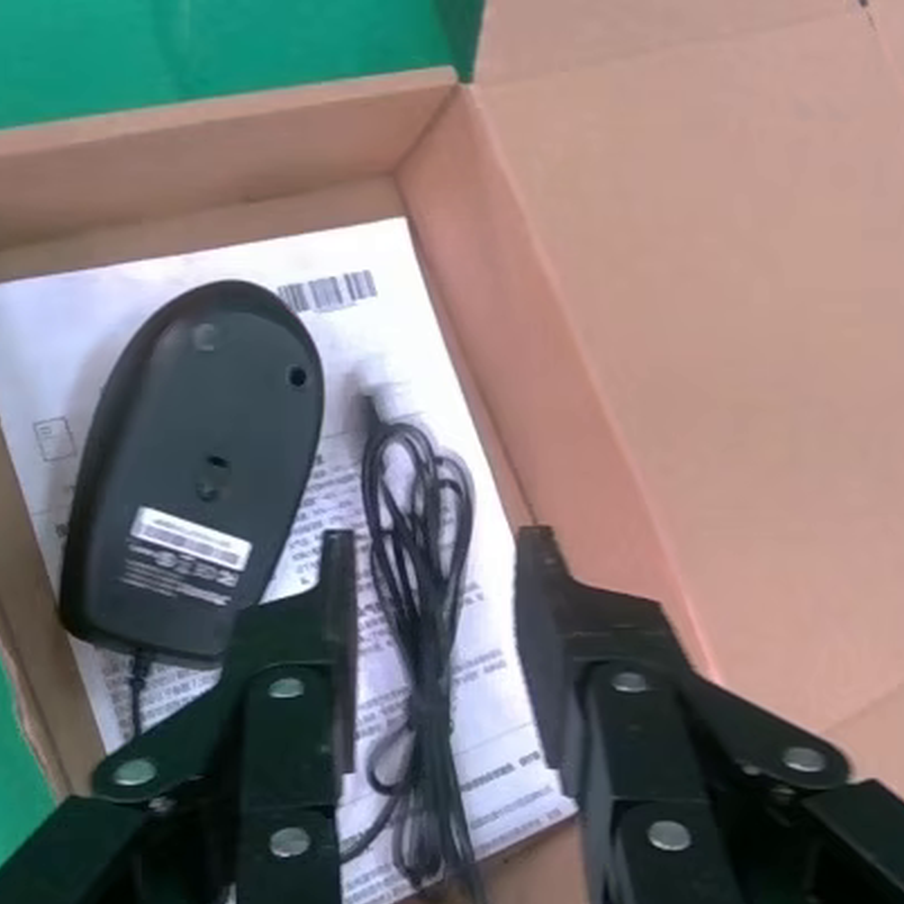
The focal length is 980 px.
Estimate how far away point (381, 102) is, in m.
0.28
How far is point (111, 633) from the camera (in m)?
0.26
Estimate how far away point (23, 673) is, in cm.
26.9
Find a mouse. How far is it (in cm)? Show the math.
Position in the image: (205, 421)
Opposite edges: (132, 652), (255, 283)
Size in the image = √((255 − 132)² + (652 − 283)²) = 389 px
Physical size ≈ 10.2 cm
Distance = focal length × physical size ÷ size in the image = 980 × 10.2 ÷ 389 = 25.7 cm
